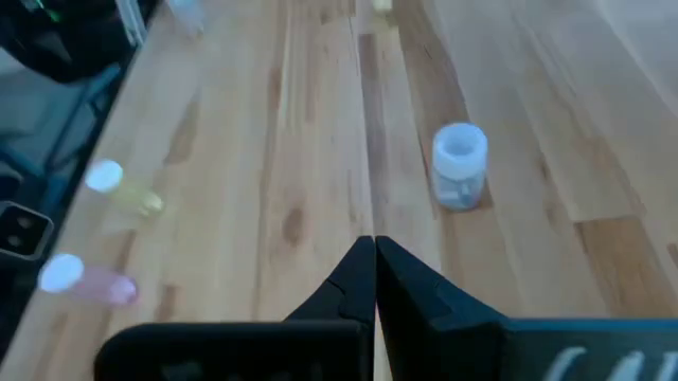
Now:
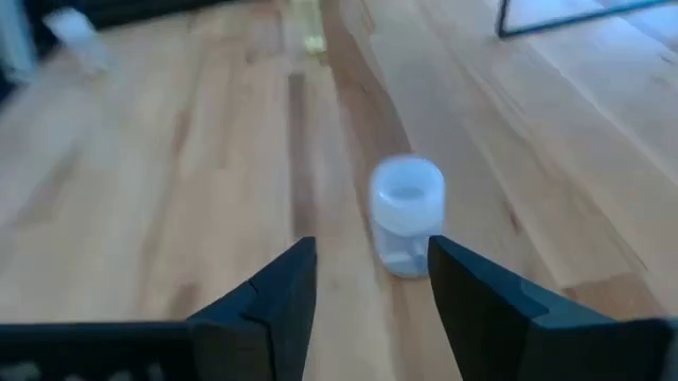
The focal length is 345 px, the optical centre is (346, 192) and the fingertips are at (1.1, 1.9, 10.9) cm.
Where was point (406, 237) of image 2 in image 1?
[456, 181]
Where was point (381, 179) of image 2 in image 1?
[441, 140]
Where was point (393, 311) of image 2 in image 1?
[444, 234]
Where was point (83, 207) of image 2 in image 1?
[210, 149]
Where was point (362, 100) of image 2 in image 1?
[425, 61]
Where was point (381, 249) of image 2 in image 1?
[437, 188]
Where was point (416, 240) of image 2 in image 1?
[464, 184]
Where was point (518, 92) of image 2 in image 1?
[570, 55]
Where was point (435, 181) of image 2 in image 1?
[481, 143]
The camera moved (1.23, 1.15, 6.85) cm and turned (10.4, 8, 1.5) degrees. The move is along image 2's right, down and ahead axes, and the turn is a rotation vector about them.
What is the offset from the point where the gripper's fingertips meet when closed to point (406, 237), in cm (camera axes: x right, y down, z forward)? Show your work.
Same point in image 1: (456, 181)
Lens distortion: small
Corrected for the turn = (456, 181) rotated by (-10.4, -8, -1.5) degrees = (406, 241)
Shift in y = 241 - 237 = 4 px, too small to triangulate
Depth: about 15.1 cm
Right of the camera = (x - centre x) * depth / focal length = (406 - 346) * 15.1 / 345 = 2.6 cm
Down from the camera = (y - centre y) * depth / focal length = (237 - 192) * 15.1 / 345 = 2.0 cm
Offset = (right, down, depth) - fingertips = (2.6, 2.0, 15.1) - (1.1, 1.9, 10.9) = (1.5, 0.1, 4.2) cm
Is that point where the fingertips would close? no
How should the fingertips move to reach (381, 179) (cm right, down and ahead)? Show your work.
Same point in image 1: (441, 140)
Lens distortion: small
Corrected for the turn = (441, 140) rotated by (-10.4, -8, -1.5) degrees = (389, 202)
Shift in y = 202 - 179 = 23 px
Pixels from centre = 202 - 192 = 10 px
Depth = (focal length * move down - pixels from centre * move ahead) / shift = (345 * 1.15 - 10 * 6.85) / 23 = (396.75 - 68.5) / 23 = 328.25 / 23 = 14.3 cm
Right of the camera = (x - centre x) * depth / focal length = (381 - 346) * 14.3 / 345 = 1.5 cm
Down from the camera = (y - centre y) * depth / focal length = (179 - 192) * 14.3 / 345 = -0.5 cm
Offset = (right, down, depth) - fingertips = (1.5, -0.5, 14.3) - (1.1, 1.9, 10.9) = (0.4, -2.4, 3.4) cm
Is that point where the fingertips would close? no
